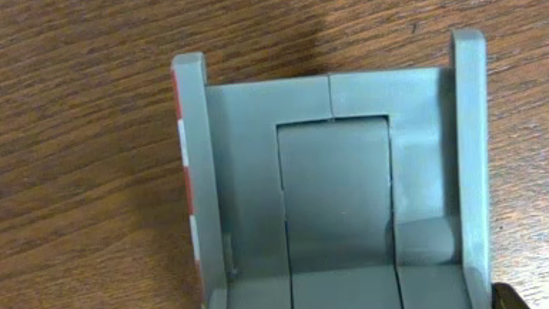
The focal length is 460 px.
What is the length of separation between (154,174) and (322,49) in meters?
0.06

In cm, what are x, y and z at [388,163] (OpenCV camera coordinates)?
(2.1, 0.2, 8.4)

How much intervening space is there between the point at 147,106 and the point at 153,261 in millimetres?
47

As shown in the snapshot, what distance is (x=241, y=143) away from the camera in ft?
0.28

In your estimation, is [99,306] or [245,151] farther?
[99,306]

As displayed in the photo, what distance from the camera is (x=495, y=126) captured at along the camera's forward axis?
0.432 ft

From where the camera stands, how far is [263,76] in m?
0.13

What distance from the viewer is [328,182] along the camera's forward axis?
8.5 cm

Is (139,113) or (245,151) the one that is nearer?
(245,151)

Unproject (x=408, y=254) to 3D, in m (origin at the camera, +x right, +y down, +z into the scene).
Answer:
(0.026, 0.019, 0.086)

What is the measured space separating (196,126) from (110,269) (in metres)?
0.08

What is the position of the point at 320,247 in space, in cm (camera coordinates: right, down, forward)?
(0.9, 1.8, 8.7)

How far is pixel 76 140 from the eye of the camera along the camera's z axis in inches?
5.54

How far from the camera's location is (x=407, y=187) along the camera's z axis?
84mm

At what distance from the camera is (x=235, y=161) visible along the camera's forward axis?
0.09 meters

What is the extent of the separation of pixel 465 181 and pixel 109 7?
108mm

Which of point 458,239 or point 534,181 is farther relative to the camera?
point 534,181

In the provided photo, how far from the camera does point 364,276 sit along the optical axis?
8.6 centimetres

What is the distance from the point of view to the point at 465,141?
0.08 m

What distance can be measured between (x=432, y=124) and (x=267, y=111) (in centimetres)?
3.0

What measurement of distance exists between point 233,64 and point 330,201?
0.209 feet
